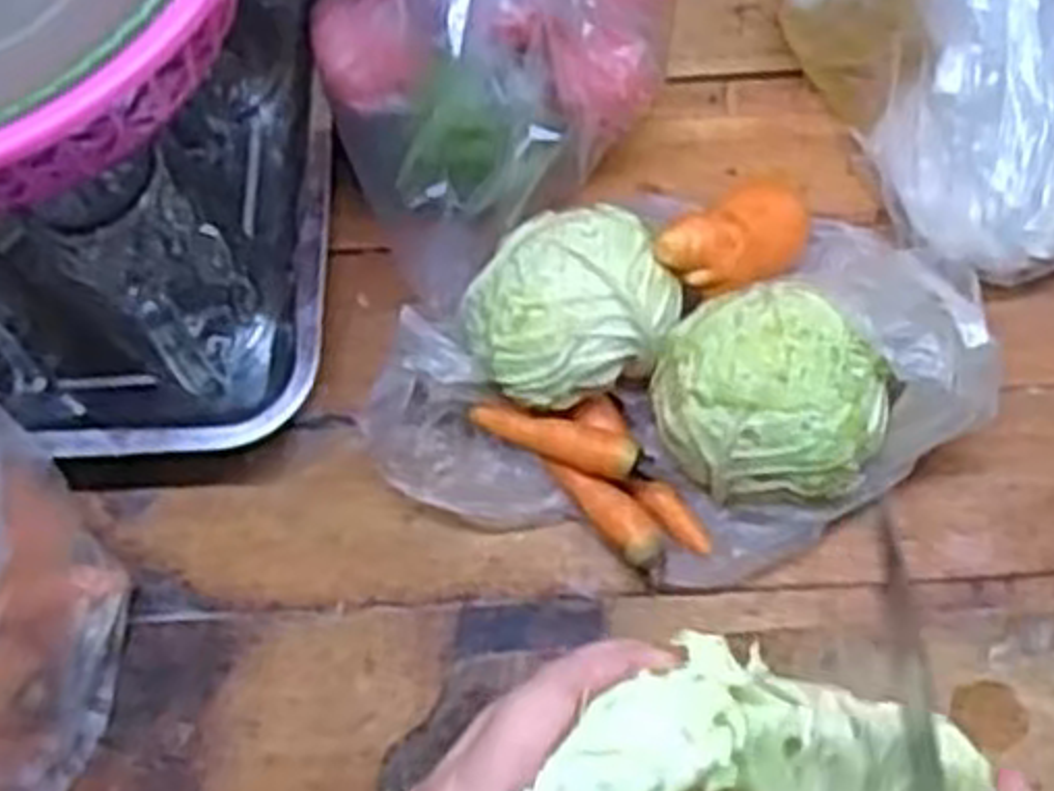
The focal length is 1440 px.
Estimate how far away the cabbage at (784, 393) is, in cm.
60.3
